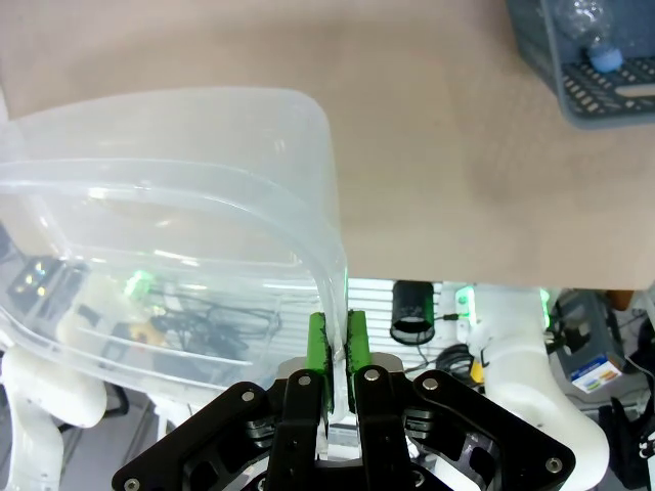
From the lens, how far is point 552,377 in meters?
0.449

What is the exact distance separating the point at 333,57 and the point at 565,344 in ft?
5.650

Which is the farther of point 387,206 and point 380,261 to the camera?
point 380,261

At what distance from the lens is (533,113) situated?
304mm

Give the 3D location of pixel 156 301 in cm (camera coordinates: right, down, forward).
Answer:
(-12.3, 3.5, 24.7)

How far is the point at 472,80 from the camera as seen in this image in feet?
0.976

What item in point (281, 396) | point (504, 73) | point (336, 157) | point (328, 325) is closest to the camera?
point (281, 396)

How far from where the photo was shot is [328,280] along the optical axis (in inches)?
4.87

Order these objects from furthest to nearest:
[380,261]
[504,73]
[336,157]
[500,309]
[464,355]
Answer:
[464,355] → [500,309] → [380,261] → [336,157] → [504,73]

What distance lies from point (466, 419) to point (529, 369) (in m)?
0.462

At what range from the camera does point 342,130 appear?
0.356m

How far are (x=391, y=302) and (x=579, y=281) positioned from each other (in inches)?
14.60

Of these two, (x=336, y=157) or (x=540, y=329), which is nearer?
(x=336, y=157)

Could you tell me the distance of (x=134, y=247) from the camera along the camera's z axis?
0.803 feet

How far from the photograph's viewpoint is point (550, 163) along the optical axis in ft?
1.093

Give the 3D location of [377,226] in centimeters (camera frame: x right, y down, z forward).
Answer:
(5.8, -3.1, 43.0)

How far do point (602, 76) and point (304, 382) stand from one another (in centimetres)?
32.9

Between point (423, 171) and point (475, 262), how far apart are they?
0.145m

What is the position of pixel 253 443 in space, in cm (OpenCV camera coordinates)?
(-2.2, 5.7, 10.0)

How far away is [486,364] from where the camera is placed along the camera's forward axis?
516 millimetres

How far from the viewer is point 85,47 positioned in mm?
318

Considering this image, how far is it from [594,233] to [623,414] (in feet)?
8.032

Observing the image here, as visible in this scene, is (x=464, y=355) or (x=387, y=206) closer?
(x=387, y=206)
